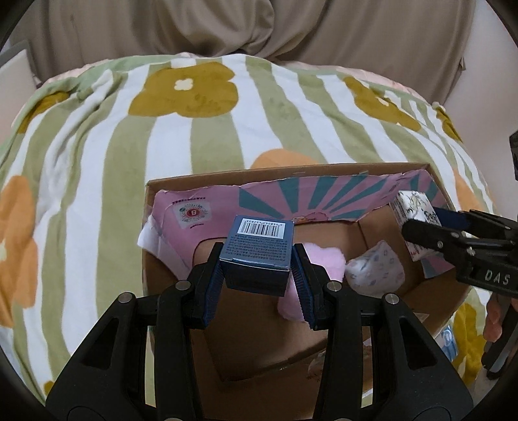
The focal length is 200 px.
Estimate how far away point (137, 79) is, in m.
0.399
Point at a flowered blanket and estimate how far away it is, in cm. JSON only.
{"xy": [206, 129], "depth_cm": 30.1}
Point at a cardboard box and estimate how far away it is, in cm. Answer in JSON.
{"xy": [242, 353], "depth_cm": 14.8}
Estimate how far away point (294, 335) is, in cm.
16.4
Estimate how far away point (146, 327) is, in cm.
6.1
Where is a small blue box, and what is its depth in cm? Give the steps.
Pixel: (256, 253)
Opposite edges: (221, 250), (290, 259)
Span in the image = √((290 - 221)² + (259 - 250)²) = 70 px
True span ≈ 3.6 cm
Distance = focal length · true span / span in the image = 200 · 3.6 / 70 = 10.3 cm
